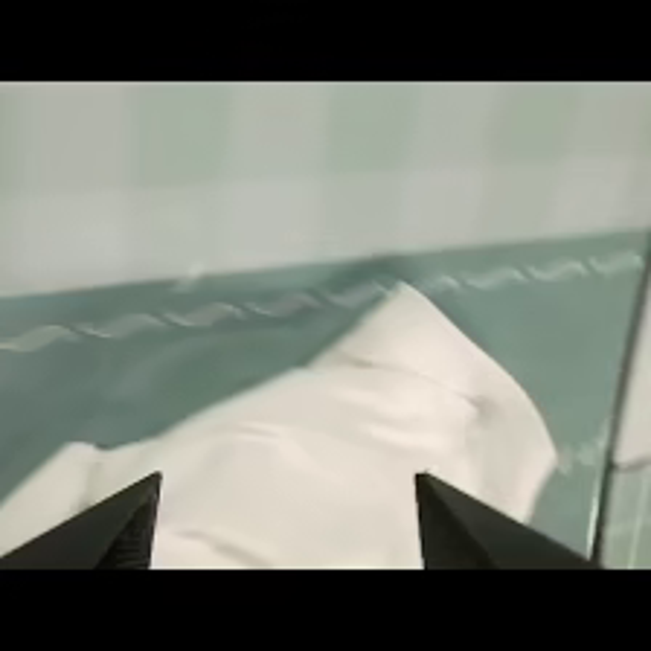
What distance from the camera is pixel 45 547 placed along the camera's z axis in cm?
14.0

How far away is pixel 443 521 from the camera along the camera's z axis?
0.17 meters

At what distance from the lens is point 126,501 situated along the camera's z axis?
0.555ft

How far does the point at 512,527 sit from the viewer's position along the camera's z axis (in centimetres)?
15.3

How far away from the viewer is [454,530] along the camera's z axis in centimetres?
16.3

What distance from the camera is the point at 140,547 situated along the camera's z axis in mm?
175

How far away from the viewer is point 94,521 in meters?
0.15

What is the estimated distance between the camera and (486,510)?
0.17 meters

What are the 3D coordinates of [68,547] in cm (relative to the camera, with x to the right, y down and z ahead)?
(-4.5, 3.9, 14.0)

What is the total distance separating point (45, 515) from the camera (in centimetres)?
32.4
